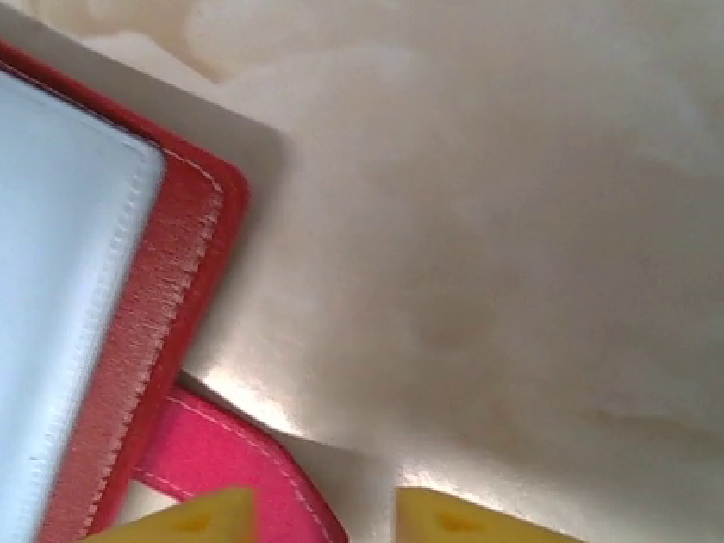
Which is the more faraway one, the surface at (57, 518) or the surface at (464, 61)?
the surface at (57, 518)
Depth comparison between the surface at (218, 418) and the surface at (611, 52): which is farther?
the surface at (218, 418)
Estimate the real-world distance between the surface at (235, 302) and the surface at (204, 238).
approximately 1.2 cm
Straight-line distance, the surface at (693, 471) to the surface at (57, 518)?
approximately 11.3 cm
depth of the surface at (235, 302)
approximately 11.7 cm
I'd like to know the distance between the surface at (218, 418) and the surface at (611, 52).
approximately 8.7 cm
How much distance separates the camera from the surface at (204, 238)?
approximately 11.4 cm
